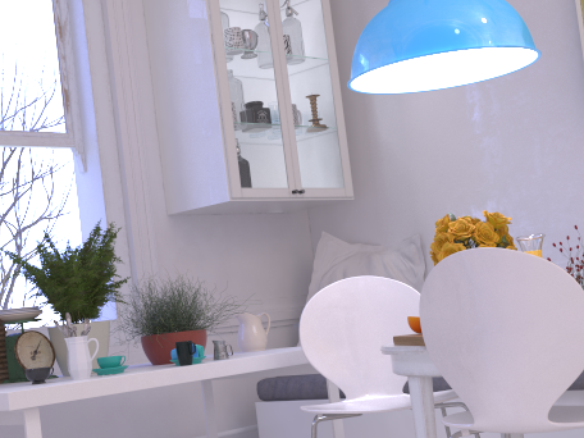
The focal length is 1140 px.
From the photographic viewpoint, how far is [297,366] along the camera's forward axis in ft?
13.8

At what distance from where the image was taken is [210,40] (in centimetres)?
474

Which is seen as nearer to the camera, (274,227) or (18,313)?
(18,313)

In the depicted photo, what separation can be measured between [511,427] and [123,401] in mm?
2347

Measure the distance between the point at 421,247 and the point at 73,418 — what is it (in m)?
1.78

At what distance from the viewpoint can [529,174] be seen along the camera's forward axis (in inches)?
191

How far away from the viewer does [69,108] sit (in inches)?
189

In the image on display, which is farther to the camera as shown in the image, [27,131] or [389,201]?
[389,201]

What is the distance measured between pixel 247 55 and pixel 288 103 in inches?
11.8

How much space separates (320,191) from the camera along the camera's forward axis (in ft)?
16.8

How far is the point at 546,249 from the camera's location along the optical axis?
481 cm

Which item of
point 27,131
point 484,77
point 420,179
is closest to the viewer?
point 484,77

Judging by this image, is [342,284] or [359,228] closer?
[342,284]

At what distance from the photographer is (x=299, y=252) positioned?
556 cm

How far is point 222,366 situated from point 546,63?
2.04 metres

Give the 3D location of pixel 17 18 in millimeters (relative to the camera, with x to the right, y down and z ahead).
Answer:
(-1144, -838, 4668)

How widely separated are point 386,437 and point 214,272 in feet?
3.77

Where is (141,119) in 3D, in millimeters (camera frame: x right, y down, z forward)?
(-650, -430, 4883)

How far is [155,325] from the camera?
3.99 m

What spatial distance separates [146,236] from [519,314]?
2545mm

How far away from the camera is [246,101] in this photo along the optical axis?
15.9 feet

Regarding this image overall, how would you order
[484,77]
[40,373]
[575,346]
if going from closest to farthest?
[575,346] → [40,373] → [484,77]

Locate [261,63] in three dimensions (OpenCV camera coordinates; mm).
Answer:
(-133, -672, 4949)
